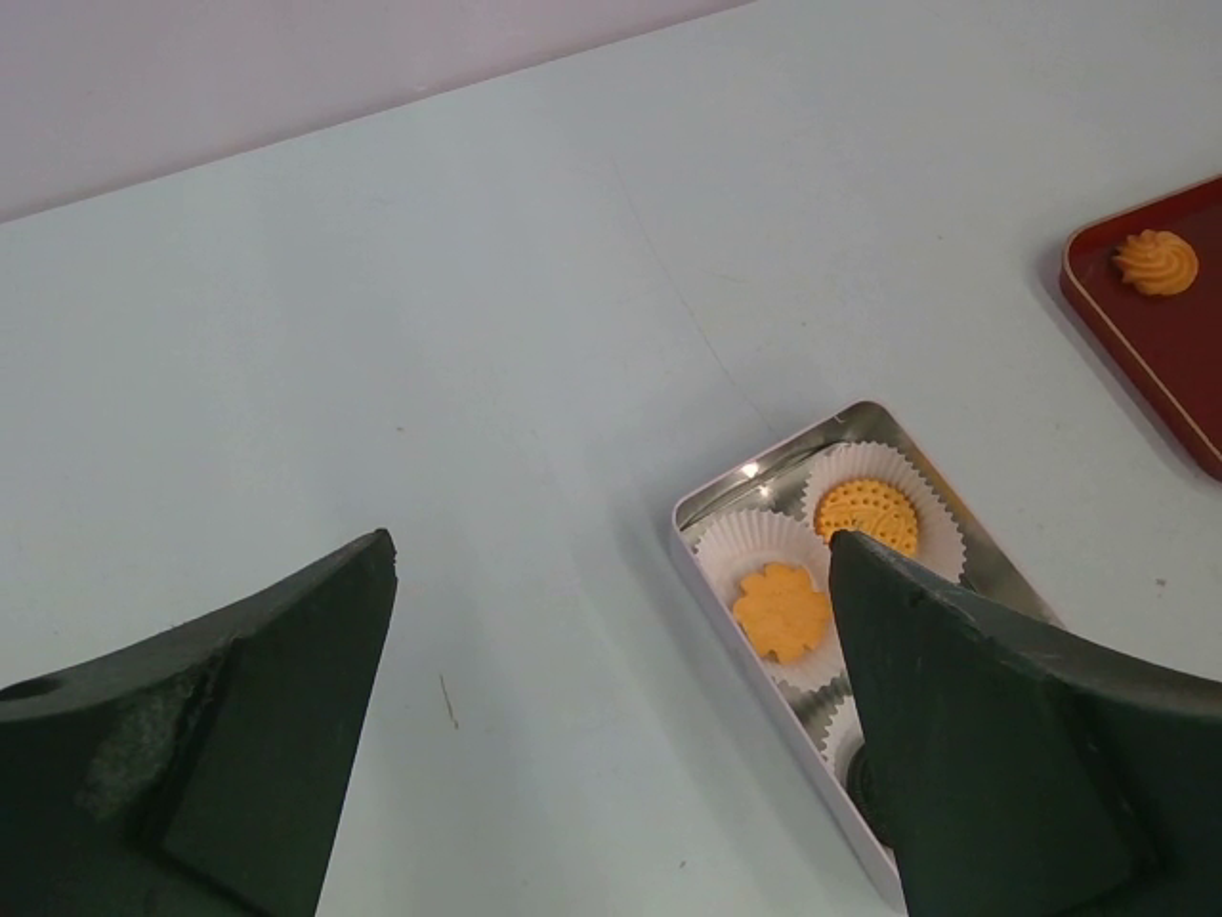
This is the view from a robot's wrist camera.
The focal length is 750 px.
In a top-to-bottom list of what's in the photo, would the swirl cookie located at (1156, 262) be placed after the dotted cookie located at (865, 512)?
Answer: no
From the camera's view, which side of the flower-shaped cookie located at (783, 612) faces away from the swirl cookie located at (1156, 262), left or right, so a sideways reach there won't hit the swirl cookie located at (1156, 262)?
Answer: left
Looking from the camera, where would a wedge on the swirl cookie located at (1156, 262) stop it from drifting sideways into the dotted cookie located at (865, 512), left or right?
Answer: left
